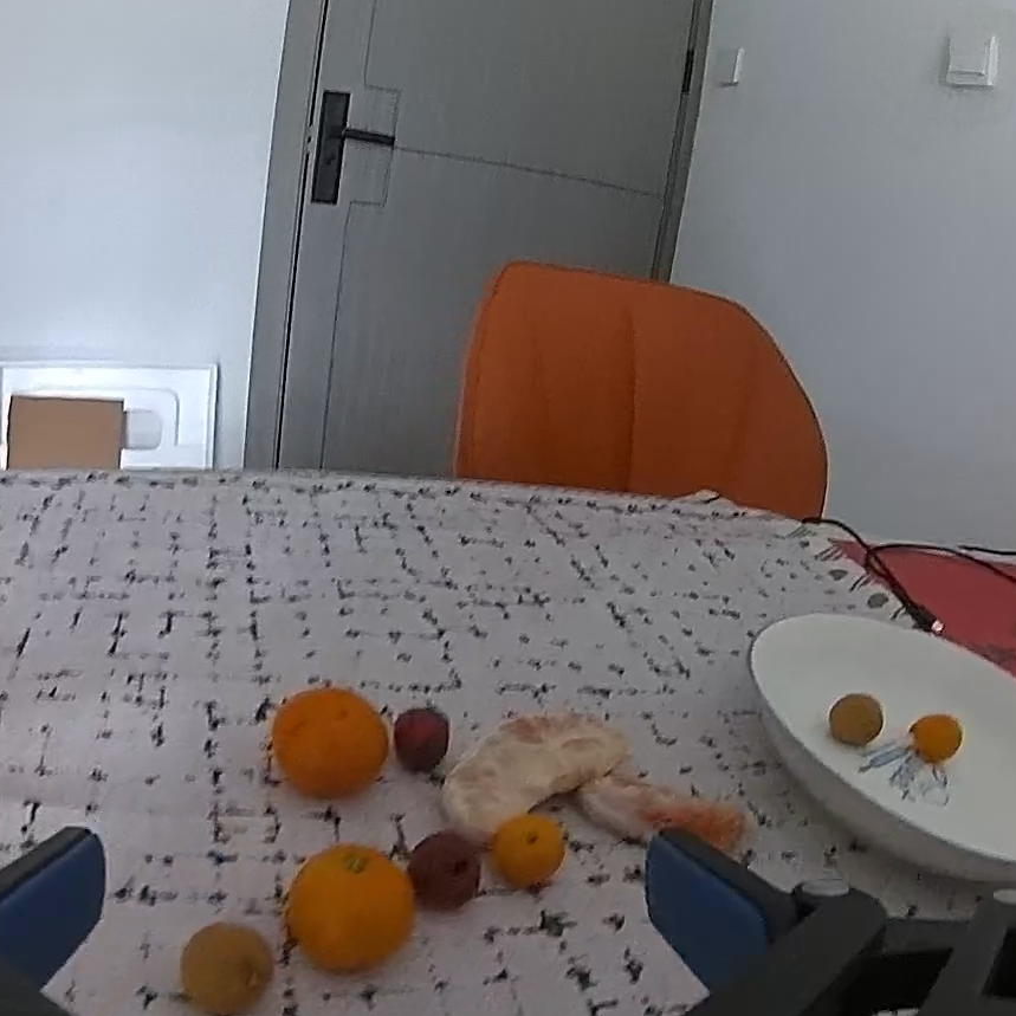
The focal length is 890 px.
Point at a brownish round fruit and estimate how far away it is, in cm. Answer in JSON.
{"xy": [444, 871], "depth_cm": 27.7}
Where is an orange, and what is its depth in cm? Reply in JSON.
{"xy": [351, 903], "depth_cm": 24.7}
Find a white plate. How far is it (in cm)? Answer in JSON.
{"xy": [1009, 811], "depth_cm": 34.5}
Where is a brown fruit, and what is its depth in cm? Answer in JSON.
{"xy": [424, 726], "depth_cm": 34.3}
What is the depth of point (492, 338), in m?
0.82
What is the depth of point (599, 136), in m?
1.61
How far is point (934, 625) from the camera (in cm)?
54.8
